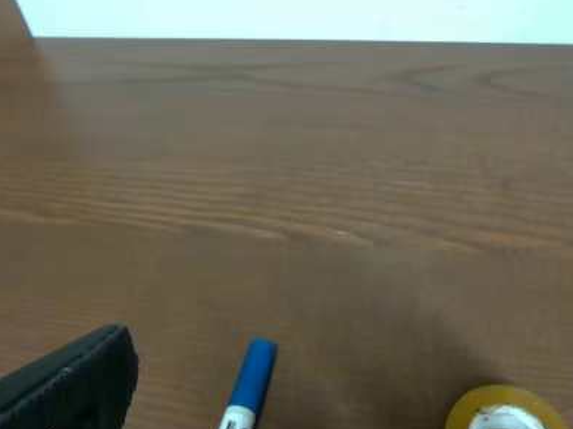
Would the tape roll mostly fit inside a crop of the image's right half?
Yes.
To slide the tape roll away from the centre of the photo, which side of it should I push, left or right?
Left.
